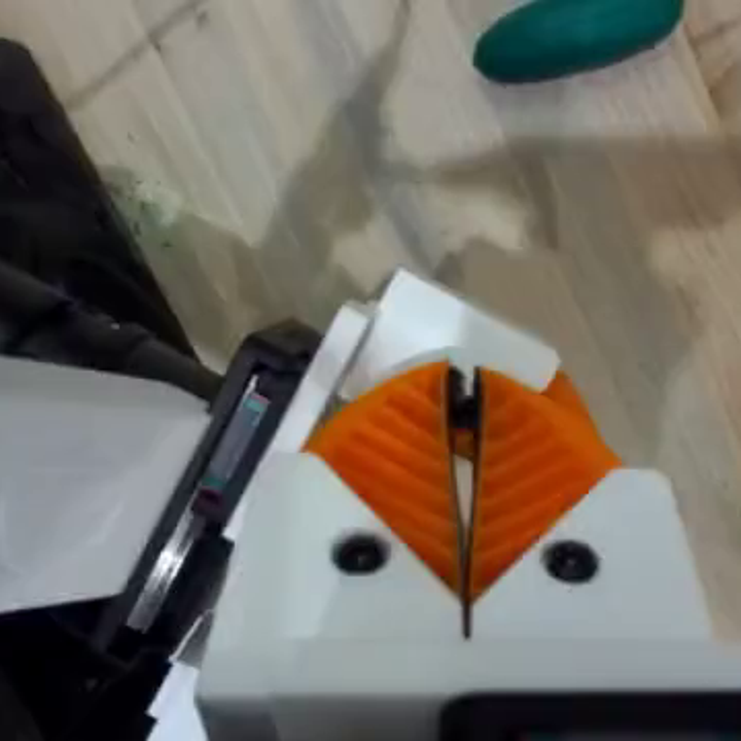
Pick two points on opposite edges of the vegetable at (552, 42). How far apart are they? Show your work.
True size ≈ 7.9 cm
Edges: (476, 42), (661, 42)
Apparent size = 661 − 476 = 185 px
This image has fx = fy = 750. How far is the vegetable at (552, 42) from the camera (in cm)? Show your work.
Depth = focal length × true size ÷ apparent size = 750 × 7.9 ÷ 185 = 32.0 cm
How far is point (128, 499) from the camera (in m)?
0.206
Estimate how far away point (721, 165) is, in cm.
34.3
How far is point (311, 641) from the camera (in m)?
0.102
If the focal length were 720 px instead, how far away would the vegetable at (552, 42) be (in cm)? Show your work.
Depth = focal length × true size ÷ apparent size = 720 × 7.9 ÷ 185 = 30.7 cm
